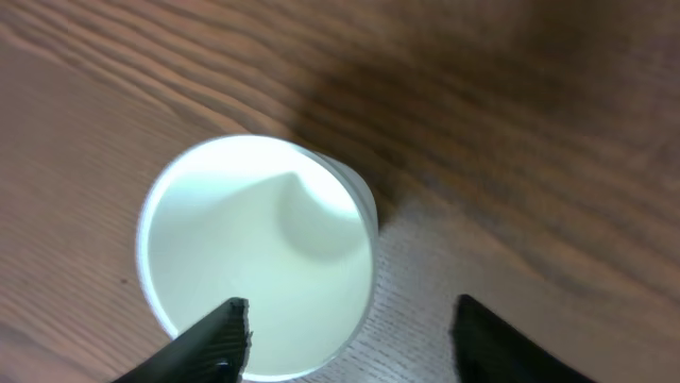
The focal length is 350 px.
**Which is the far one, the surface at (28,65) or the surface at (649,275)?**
The surface at (28,65).

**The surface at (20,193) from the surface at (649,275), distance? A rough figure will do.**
About 368 mm.

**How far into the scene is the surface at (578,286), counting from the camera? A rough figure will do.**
About 160 mm.

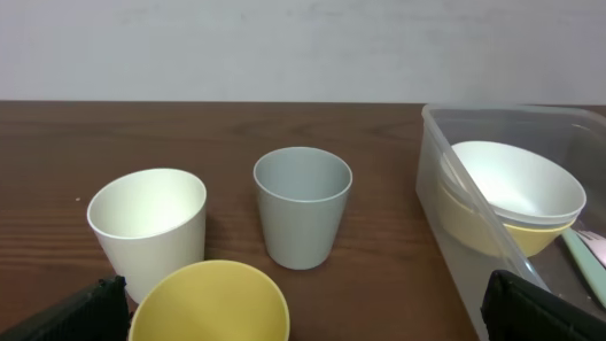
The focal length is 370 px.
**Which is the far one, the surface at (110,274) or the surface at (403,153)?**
The surface at (403,153).

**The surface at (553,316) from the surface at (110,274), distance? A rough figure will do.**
About 317 mm.

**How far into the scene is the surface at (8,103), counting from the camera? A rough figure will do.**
About 560 mm.

